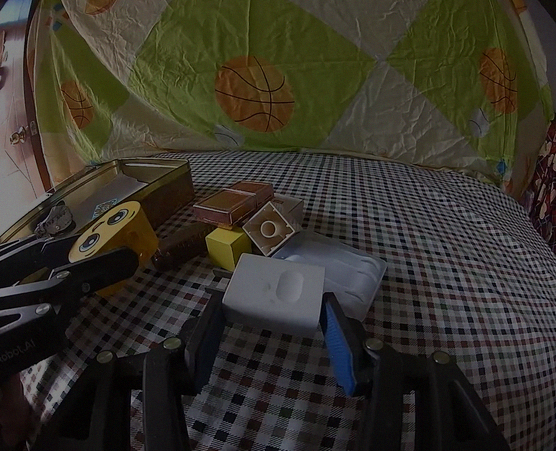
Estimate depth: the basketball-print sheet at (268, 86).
The basketball-print sheet at (268, 86) lies at roughly 38.6 centimetres from the camera.

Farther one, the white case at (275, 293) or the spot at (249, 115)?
Ranking the white case at (275, 293) and the spot at (249, 115) by depth, the farther comes out as the spot at (249, 115).

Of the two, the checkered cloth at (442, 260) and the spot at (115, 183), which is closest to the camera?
Looking at the checkered cloth at (442, 260) and the spot at (115, 183), what sits nearer the lens is the checkered cloth at (442, 260).

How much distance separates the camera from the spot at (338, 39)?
The z-distance from the camera to the spot at (338, 39) is 31.8 centimetres.

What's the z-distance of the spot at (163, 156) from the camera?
The image puts the spot at (163, 156) at a depth of 50.4 centimetres.

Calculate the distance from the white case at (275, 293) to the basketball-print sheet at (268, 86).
In the real scene, the white case at (275, 293) and the basketball-print sheet at (268, 86) are separated by 40.2 centimetres, point to point.

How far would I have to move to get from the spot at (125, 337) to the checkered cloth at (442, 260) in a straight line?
As the crow flies, the spot at (125, 337) to the checkered cloth at (442, 260) is 28.7 centimetres.

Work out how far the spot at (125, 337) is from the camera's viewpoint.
The estimated depth of the spot at (125, 337) from the camera is 13.0 centimetres.

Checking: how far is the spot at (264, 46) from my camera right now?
The z-distance from the camera to the spot at (264, 46) is 34.2 centimetres.

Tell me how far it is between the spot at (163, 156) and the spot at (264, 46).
As the crow flies, the spot at (163, 156) to the spot at (264, 46) is 33.8 centimetres.

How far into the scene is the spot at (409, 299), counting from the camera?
The spot at (409, 299) has a depth from the camera of 16.1 centimetres.

